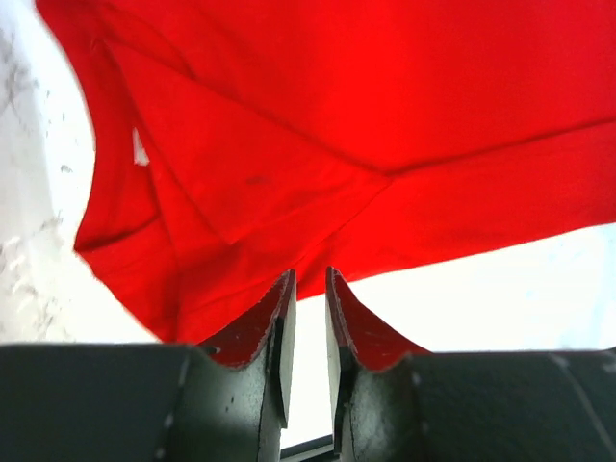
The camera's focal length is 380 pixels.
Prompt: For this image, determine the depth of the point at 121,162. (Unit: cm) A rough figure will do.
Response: Looks like 26 cm.

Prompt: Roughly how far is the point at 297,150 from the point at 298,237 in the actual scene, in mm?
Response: Straight line: 70 mm.

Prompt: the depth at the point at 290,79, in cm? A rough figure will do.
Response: The camera is 28 cm from the point at 290,79.

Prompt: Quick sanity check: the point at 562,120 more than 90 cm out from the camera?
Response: no

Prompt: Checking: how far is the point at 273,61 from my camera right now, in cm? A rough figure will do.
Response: Close to 27 cm.

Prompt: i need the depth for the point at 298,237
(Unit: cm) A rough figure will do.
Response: It's roughly 31 cm from the lens.

